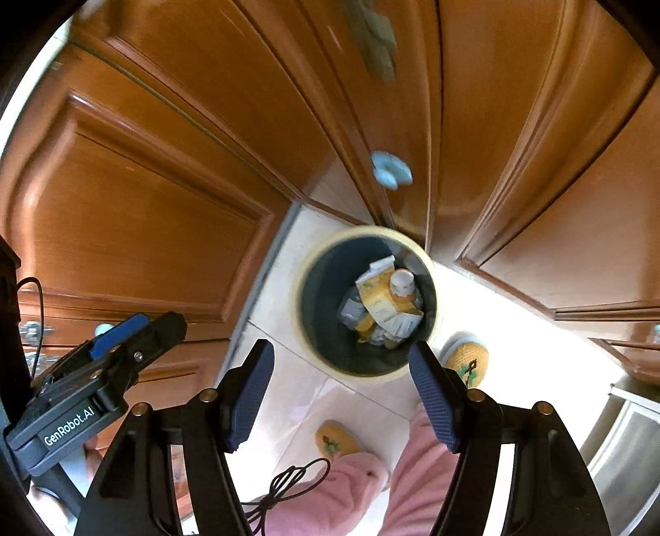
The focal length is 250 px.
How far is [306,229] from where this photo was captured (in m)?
0.655

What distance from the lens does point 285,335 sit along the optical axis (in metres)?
0.643

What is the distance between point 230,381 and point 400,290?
403 mm

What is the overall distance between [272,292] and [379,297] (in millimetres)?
317

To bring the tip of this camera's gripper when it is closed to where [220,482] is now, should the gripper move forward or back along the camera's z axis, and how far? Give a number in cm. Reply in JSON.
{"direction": "back", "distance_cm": 8.9}

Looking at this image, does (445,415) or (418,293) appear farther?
(418,293)

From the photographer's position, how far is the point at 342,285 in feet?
1.692

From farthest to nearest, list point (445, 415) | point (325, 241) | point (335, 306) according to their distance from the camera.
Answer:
point (335, 306) > point (325, 241) > point (445, 415)

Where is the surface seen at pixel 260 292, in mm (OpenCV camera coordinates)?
(-212, 36, 676)

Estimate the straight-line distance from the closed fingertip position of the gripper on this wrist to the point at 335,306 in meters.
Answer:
0.391

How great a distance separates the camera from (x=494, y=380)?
44.2 cm

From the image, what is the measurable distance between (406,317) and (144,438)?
0.448 m

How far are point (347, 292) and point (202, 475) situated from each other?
49.3 centimetres

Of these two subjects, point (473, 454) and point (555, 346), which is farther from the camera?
point (555, 346)

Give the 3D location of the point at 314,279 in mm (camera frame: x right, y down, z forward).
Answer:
(-41, 0, 438)

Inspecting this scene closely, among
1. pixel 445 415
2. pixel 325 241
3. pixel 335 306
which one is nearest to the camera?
pixel 445 415

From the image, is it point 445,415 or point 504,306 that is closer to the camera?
point 445,415

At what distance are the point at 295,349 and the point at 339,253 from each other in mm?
315

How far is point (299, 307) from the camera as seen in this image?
415 mm

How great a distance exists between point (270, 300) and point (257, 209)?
0.248m

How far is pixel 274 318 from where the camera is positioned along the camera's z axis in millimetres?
656

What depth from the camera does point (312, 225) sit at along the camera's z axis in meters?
0.650

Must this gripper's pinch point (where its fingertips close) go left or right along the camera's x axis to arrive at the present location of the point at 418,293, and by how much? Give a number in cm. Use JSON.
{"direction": "right", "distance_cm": 14.9}

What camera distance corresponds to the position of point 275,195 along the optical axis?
0.563 m

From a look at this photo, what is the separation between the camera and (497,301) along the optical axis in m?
0.463

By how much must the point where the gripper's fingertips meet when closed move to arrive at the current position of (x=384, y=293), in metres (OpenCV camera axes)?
(0.083, -0.011, 0.341)

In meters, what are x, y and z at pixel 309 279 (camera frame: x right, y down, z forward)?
(-0.047, -0.001, 0.429)
